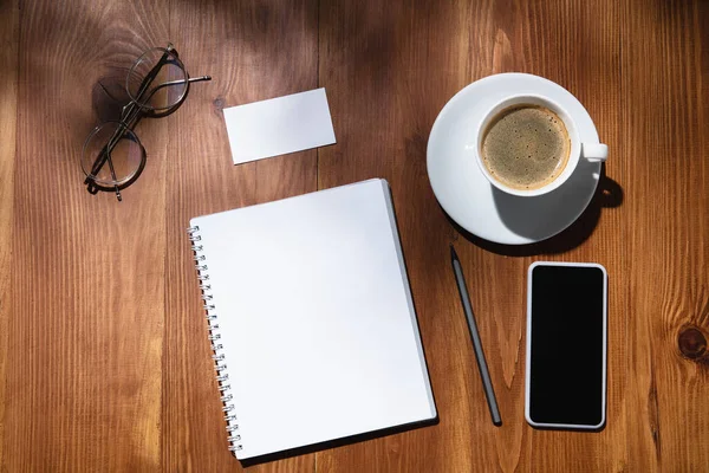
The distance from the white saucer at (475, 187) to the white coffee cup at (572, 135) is 9.6 centimetres.
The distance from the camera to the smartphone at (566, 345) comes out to 87.4 centimetres.
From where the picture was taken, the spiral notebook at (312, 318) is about 89.0 centimetres away.
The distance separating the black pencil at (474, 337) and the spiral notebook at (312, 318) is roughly 14.7 centimetres.
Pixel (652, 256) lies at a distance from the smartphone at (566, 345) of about 11.2 centimetres.
